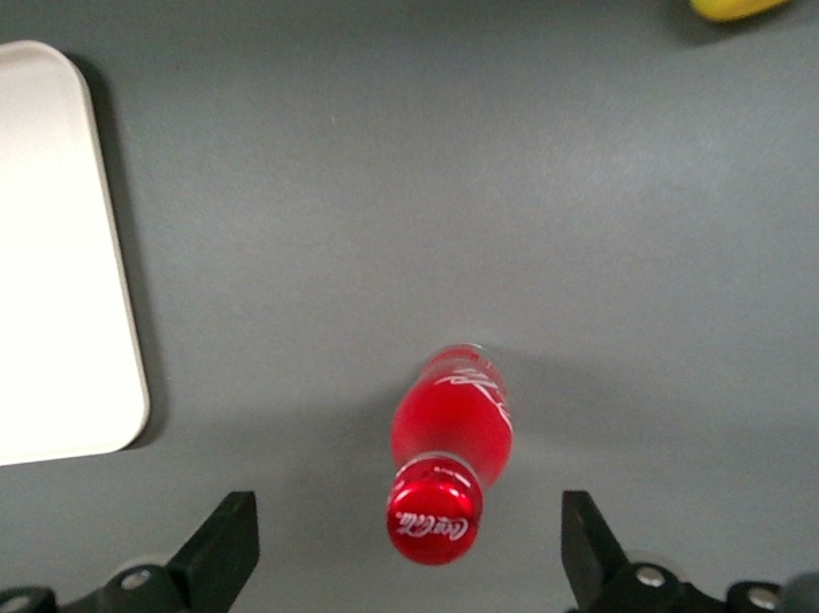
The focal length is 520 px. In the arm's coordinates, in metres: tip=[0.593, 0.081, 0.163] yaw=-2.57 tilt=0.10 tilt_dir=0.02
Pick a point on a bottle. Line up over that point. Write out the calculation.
Bottle: at (452, 437)
Spot straight below the gripper: (403, 501)
Offset right in the image ≈ 0.014 m
Offset up in the image ≈ 0.012 m
Image right, in the arm's axes = (cos(yaw), sin(yaw)) = (cos(-2.57), sin(-2.57)) = (-0.841, -0.541)
Image up, in the arm's axes = (-sin(yaw), cos(yaw)) = (0.541, -0.841)
Move = offset right × image right + offset up × image up = 0.014 × (-0.841, -0.541) + 0.012 × (0.541, -0.841) = (-0.005, -0.018) m
New position = tip + move = (0.593, 0.081) + (-0.005, -0.018) = (0.588, 0.063) m
Length of the move = √((-0.005)² + (-0.018)²) = 0.019 m
Lined up before the move (within 0.02 m)? 0.019 < 0.02, so yes
